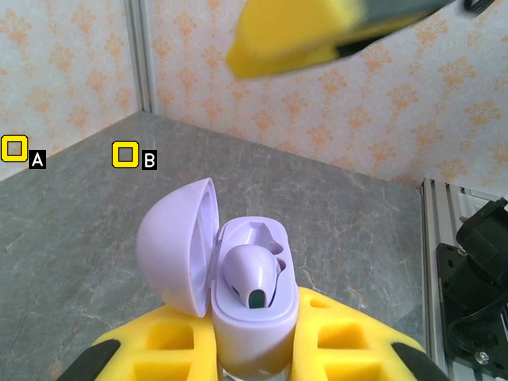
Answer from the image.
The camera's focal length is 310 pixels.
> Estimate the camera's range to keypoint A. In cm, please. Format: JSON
{"answer_cm": 57.8}
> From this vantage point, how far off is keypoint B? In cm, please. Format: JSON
{"answer_cm": 64.8}
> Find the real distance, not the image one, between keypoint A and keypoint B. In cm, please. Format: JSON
{"answer_cm": 19.4}
